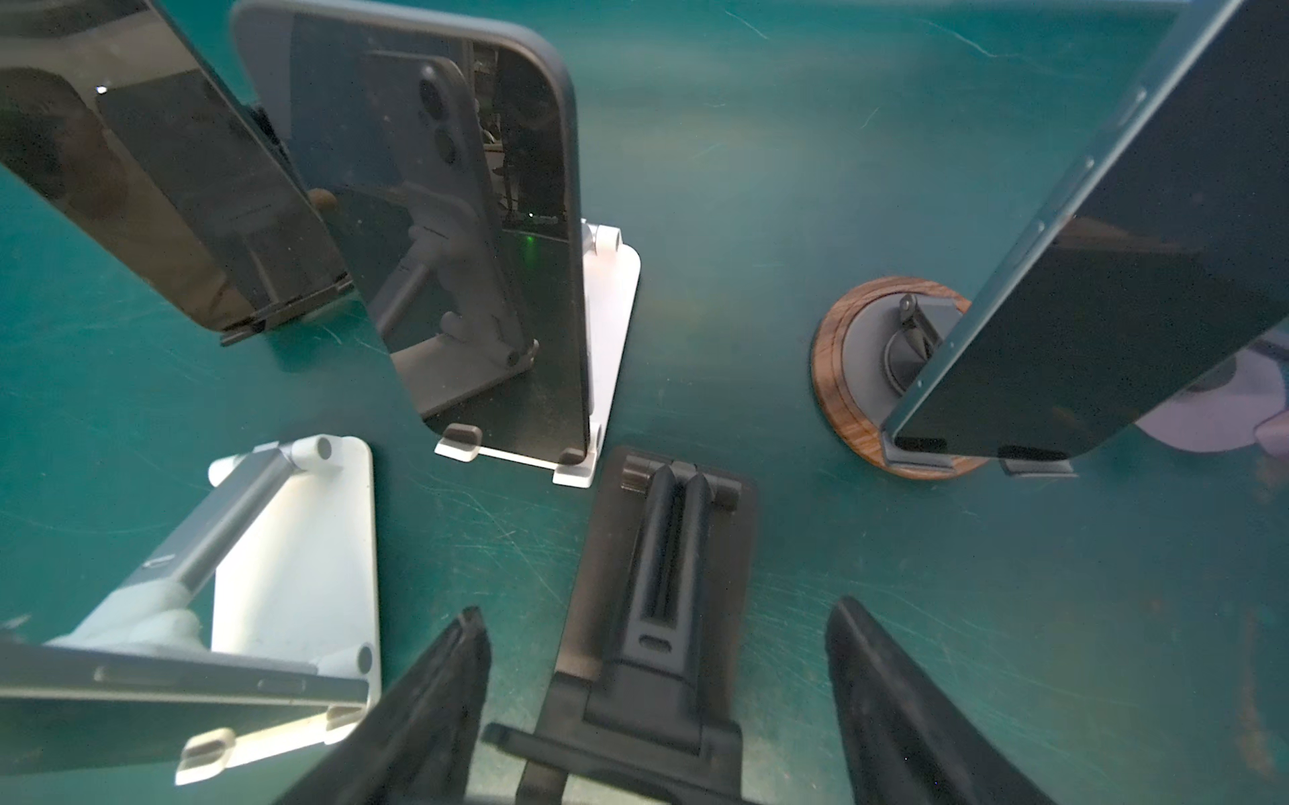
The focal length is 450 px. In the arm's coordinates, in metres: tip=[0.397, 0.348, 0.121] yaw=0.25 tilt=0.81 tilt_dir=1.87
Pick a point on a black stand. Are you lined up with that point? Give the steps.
Black stand: at (638, 728)
Where the gripper would land if lowered vertically: (649, 606)
Gap right in the image ≈ -0.002 m
Gap up in the image ≈ -0.022 m
Image right, in the arm's axes = (cos(yaw), sin(yaw)) = (cos(0.25), sin(0.25)) = (0.969, 0.247)
Image up, in the arm's axes = (-sin(yaw), cos(yaw)) = (-0.247, 0.969)
Move = gap right · image right + gap up · image up = -0.002 · (0.969, 0.247) + (-0.022) · (-0.247, 0.969) = (0.003, -0.022) m
Goal = tip + move = (0.397, 0.348) + (0.003, -0.022) = (0.400, 0.326) m
Distance to move = √(0.003² + (-0.022)²) = 0.022 m
Lined up (within 0.02 m)? 0.022 ≥ 0.02, so no
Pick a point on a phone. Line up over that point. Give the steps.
Phone: at (418, 107)
Where the gripper would land if lowered vertically: (649, 606)
Gap right in the image ≈ -0.044 m
Gap up in the image ≈ 0.096 m
Image right, in the arm's axes = (cos(yaw), sin(yaw)) = (cos(0.25), sin(0.25)) = (0.969, 0.247)
Image up, in the arm's axes = (-sin(yaw), cos(yaw)) = (-0.247, 0.969)
Move = gap right · image right + gap up · image up = -0.044 · (0.969, 0.247) + 0.096 · (-0.247, 0.969) = (-0.066, 0.082) m
Goal = tip + move = (0.397, 0.348) + (-0.066, 0.082) = (0.331, 0.430) m
Distance to move = √((-0.066)² + 0.082²) = 0.105 m
Lined up before moving (within 0.02 m)? 0.105 ≥ 0.02, so no
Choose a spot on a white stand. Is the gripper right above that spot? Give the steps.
White stand: at (611, 261)
Where the gripper would land if lowered vertically: (649, 606)
Gap right in the image ≈ -0.020 m
Gap up in the image ≈ 0.140 m
Image right, in the arm's axes = (cos(yaw), sin(yaw)) = (cos(0.25), sin(0.25)) = (0.969, 0.247)
Image up, in the arm's axes = (-sin(yaw), cos(yaw)) = (-0.247, 0.969)
Move = gap right · image right + gap up · image up = -0.020 · (0.969, 0.247) + 0.140 · (-0.247, 0.969) = (-0.054, 0.131) m
Goal = tip + move = (0.397, 0.348) + (-0.054, 0.131) = (0.343, 0.479) m
Distance to move = √((-0.054)² + 0.131²) = 0.142 m
Lined up (within 0.02 m)? 0.142 ≥ 0.02, so no
